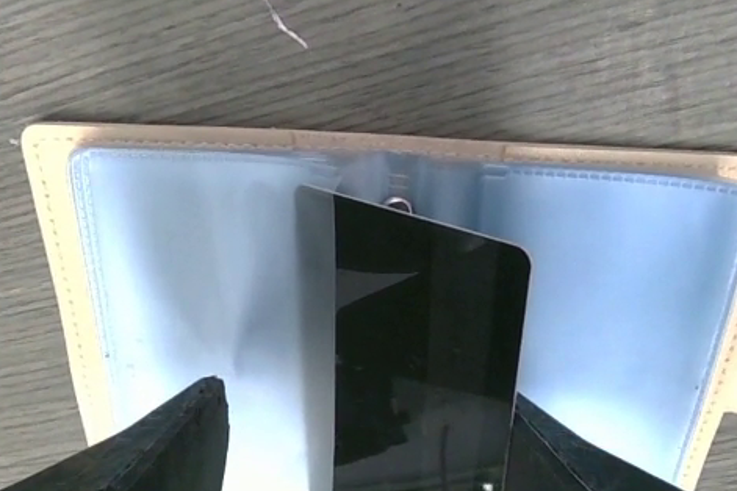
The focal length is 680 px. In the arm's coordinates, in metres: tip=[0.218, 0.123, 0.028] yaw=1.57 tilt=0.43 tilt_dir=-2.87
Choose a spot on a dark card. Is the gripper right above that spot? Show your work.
Dark card: pixel (421, 340)
Where the gripper would land: (354, 401)
Offset right in the image ≈ 0.014 m
Offset up in the image ≈ 0.018 m
Image right, in the arm's axes = (cos(yaw), sin(yaw)) = (cos(1.57), sin(1.57)) = (0.001, 1.000)
Image up, in the arm's axes = (-sin(yaw), cos(yaw)) = (-1.000, 0.001)
Move = offset right × image right + offset up × image up = 0.014 × (0.001, 1.000) + 0.018 × (-1.000, 0.001) = (-0.018, 0.014) m
Goal = tip + move = (0.218, 0.123) + (-0.018, 0.014) = (0.200, 0.137) m
Length of the move = √((-0.018)² + 0.014²) = 0.023 m
Lined up (within 0.02 m)? 0.023 ≥ 0.02, so no
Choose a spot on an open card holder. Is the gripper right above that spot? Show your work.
Open card holder: pixel (171, 261)
Where the gripper would land: (354, 401)
Offset right in the image ≈ -0.045 m
Offset up in the image ≈ 0.025 m
Image right, in the arm's axes = (cos(yaw), sin(yaw)) = (cos(1.57), sin(1.57)) = (0.001, 1.000)
Image up, in the arm's axes = (-sin(yaw), cos(yaw)) = (-1.000, 0.001)
Move = offset right × image right + offset up × image up = -0.045 × (0.001, 1.000) + 0.025 × (-1.000, 0.001) = (-0.025, -0.045) m
Goal = tip + move = (0.218, 0.123) + (-0.025, -0.045) = (0.193, 0.078) m
Length of the move = √((-0.025)² + (-0.045)²) = 0.051 m
Lined up (within 0.02 m)? 0.051 ≥ 0.02, so no
